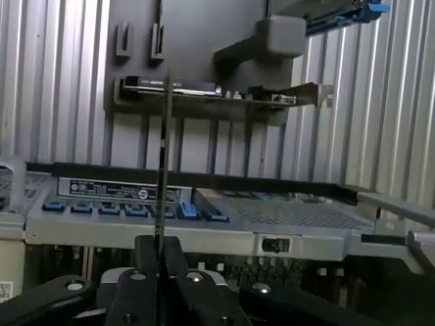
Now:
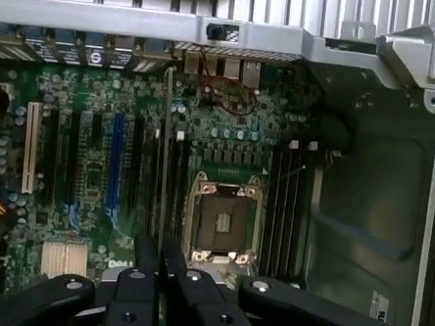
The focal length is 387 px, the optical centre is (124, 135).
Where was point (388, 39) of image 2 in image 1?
[416, 237]
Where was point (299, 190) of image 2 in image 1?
hidden
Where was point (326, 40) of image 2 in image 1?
[362, 236]
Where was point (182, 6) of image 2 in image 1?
[219, 141]
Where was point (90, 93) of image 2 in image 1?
hidden
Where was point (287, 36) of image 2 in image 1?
[330, 245]
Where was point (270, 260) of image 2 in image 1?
out of view
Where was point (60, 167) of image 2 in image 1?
hidden
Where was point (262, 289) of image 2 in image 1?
on the gripper
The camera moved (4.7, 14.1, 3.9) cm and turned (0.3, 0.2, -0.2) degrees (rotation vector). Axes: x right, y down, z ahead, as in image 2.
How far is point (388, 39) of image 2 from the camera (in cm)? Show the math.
In image 1: (416, 237)
Lens distortion: too large to triangulate
Depth by eye: about 24.9 cm
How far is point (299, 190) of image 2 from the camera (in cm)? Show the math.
In image 1: hidden, so can't triangulate
Depth by eye: about 39.9 cm
